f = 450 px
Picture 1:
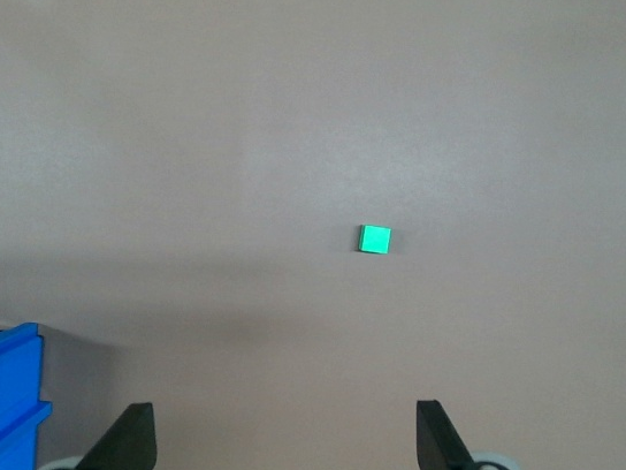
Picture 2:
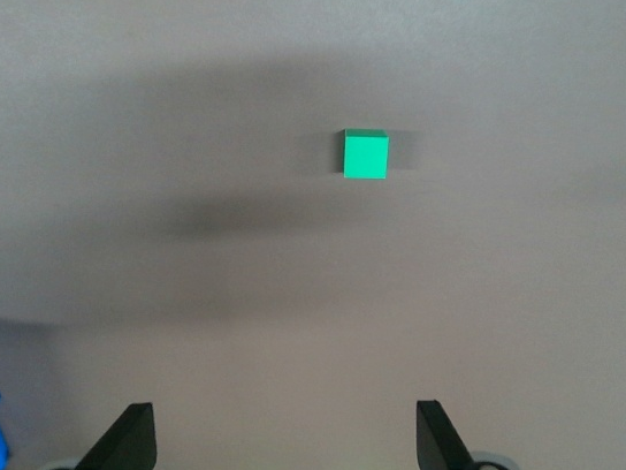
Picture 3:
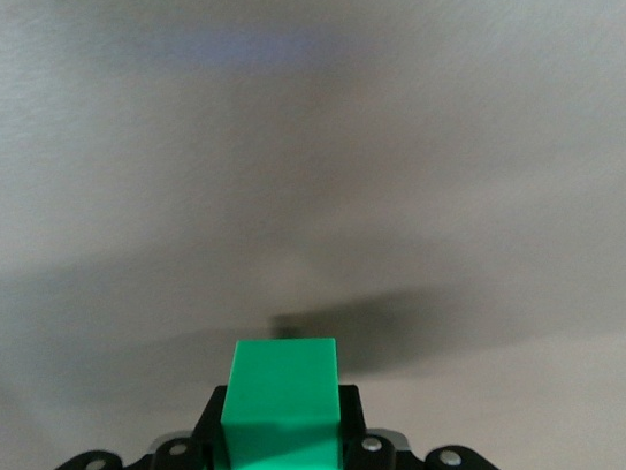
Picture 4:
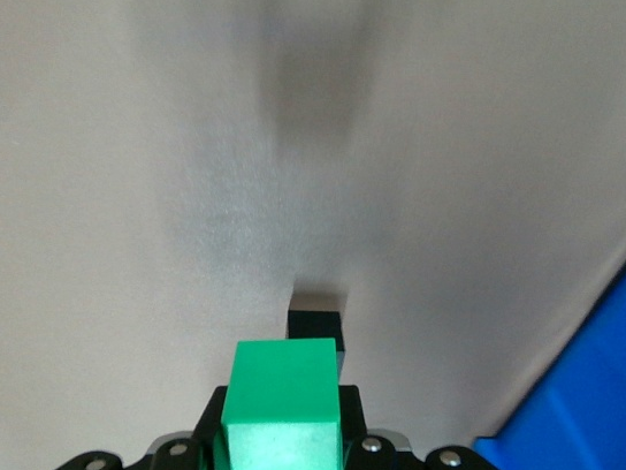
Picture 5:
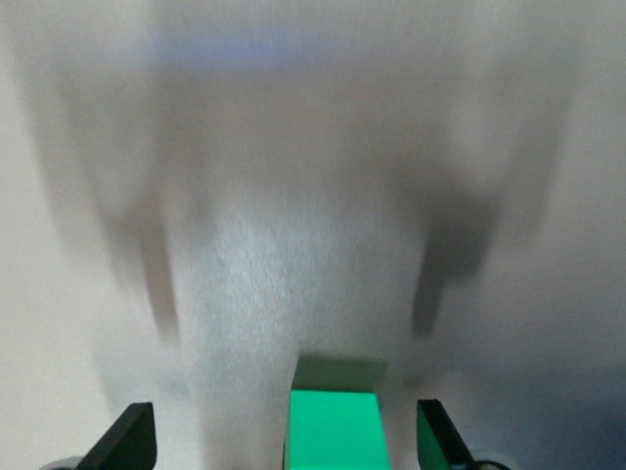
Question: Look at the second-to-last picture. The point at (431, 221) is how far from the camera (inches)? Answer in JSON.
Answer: {"result_in": 10.3}

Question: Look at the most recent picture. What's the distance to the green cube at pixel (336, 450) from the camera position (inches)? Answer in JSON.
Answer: {"result_in": 5.9}

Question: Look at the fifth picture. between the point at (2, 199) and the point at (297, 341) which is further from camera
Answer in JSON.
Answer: {"result": "point at (297, 341)"}

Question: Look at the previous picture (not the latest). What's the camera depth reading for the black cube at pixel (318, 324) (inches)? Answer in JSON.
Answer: {"result_in": 11.2}

